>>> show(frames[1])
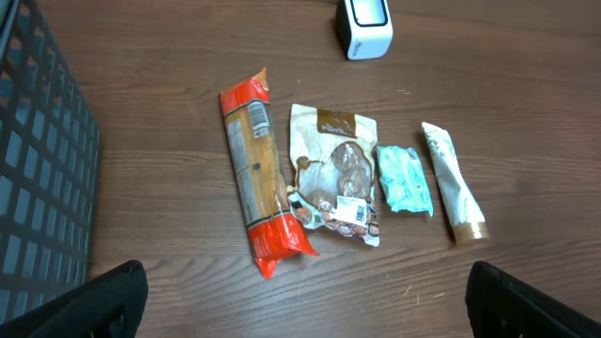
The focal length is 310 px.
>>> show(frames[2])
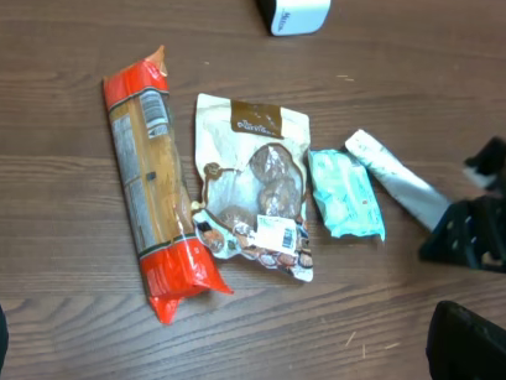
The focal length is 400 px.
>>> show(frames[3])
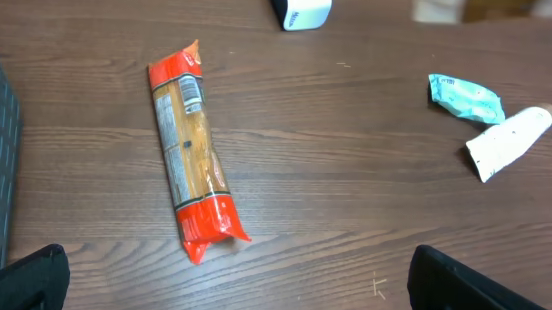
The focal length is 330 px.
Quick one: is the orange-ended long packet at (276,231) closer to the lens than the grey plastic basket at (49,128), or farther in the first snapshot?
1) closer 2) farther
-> 2
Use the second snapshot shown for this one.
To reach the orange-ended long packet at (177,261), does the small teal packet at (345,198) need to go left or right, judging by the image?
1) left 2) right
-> 1
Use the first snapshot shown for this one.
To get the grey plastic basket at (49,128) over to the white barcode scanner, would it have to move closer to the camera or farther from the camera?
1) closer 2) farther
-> 2
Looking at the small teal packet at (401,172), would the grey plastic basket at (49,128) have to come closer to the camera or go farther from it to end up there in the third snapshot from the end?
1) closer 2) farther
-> 2
